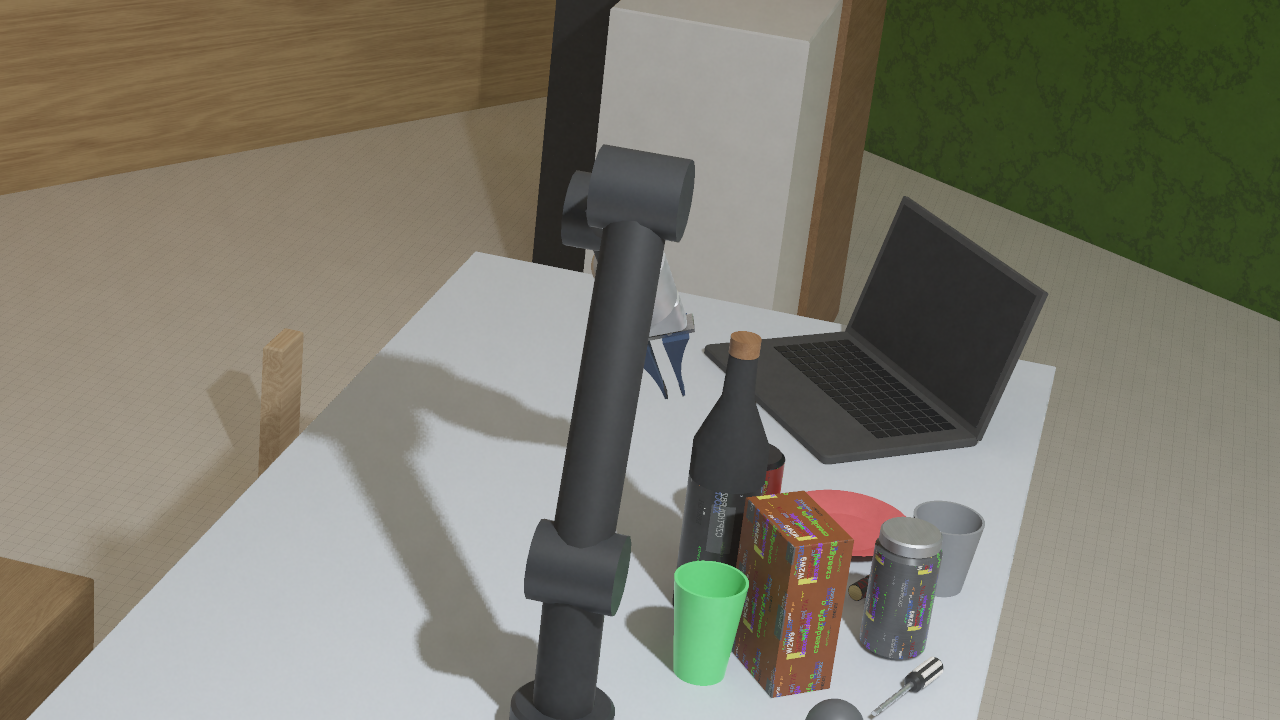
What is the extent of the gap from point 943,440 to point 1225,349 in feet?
9.44

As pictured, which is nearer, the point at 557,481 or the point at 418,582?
the point at 418,582

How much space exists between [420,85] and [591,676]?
4.38 meters

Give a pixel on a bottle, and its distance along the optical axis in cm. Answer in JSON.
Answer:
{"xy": [725, 462], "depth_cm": 215.1}

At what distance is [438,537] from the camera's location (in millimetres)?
2330

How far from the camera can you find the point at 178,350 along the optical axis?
15.435ft

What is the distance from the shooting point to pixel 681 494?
2476mm

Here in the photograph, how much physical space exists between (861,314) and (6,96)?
3.06 m

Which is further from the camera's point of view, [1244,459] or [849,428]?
[1244,459]

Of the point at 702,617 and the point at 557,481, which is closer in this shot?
the point at 702,617

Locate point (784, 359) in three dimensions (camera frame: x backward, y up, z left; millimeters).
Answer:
(-2813, 1, -183)

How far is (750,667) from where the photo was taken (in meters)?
2.15

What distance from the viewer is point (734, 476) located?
7.075 ft

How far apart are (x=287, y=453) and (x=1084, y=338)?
3.18 metres

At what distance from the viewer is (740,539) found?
2.15 meters

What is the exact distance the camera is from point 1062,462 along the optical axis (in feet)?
15.30

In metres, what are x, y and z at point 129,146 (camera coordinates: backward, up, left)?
(-5.599, 0.539, 1.289)

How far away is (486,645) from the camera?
214.8cm
